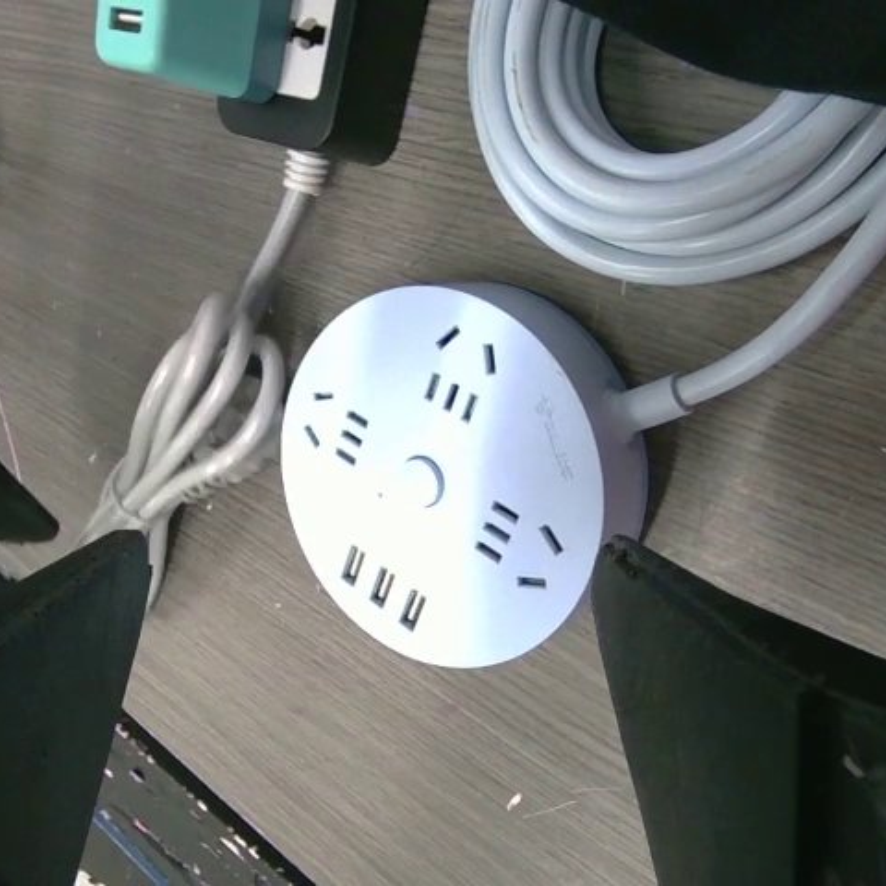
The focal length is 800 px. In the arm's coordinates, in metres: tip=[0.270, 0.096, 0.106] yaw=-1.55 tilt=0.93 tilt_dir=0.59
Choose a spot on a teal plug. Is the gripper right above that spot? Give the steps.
Teal plug: at (207, 45)
Going straight down, the gripper lands at: (519, 494)
Error right in the picture ≈ -0.076 m
Error up in the picture ≈ 0.115 m
Picture right, in the arm's axes = (cos(yaw), sin(yaw)) = (cos(-1.55), sin(-1.55)) = (0.021, -1.000)
Picture up, in the arm's axes = (-sin(yaw), cos(yaw)) = (1.000, 0.021)
Move = error right × picture right + error up × picture up = -0.076 × (0.021, -1.000) + 0.115 × (1.000, 0.021) = (0.113, 0.078) m
Goal = tip + move = (0.270, 0.096) + (0.113, 0.078) = (0.383, 0.174) m
Distance to move = √(0.113² + 0.078²) = 0.137 m
Lined up (within 0.02 m)? 0.137 ≥ 0.02, so no
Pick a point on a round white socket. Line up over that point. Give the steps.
Round white socket: at (462, 456)
Going straight down, the gripper lands at: (519, 494)
Error right in the picture ≈ -0.018 m
Error up in the picture ≈ 0.008 m
Picture right, in the arm's axes = (cos(yaw), sin(yaw)) = (cos(-1.55), sin(-1.55)) = (0.021, -1.000)
Picture up, in the arm's axes = (-sin(yaw), cos(yaw)) = (1.000, 0.021)
Move = error right × picture right + error up × picture up = -0.018 × (0.021, -1.000) + 0.008 × (1.000, 0.021) = (0.008, 0.018) m
Goal = tip + move = (0.270, 0.096) + (0.008, 0.018) = (0.278, 0.114) m
Distance to move = √(0.008² + 0.018²) = 0.01970 m
Lined up before the move (within 0.02 m)? 0.01970 < 0.02, so yes
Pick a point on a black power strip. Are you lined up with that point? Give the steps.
Black power strip: at (342, 124)
Going straight down, the gripper lands at: (519, 494)
Error right in the picture ≈ -0.059 m
Error up in the picture ≈ 0.100 m
Picture right, in the arm's axes = (cos(yaw), sin(yaw)) = (cos(-1.55), sin(-1.55)) = (0.021, -1.000)
Picture up, in the arm's axes = (-sin(yaw), cos(yaw)) = (1.000, 0.021)
Move = error right × picture right + error up × picture up = -0.059 × (0.021, -1.000) + 0.100 × (1.000, 0.021) = (0.099, 0.061) m
Goal = tip + move = (0.270, 0.096) + (0.099, 0.061) = (0.369, 0.157) m
Distance to move = √(0.099² + 0.061²) = 0.116 m
Lined up (within 0.02 m)? 0.116 ≥ 0.02, so no
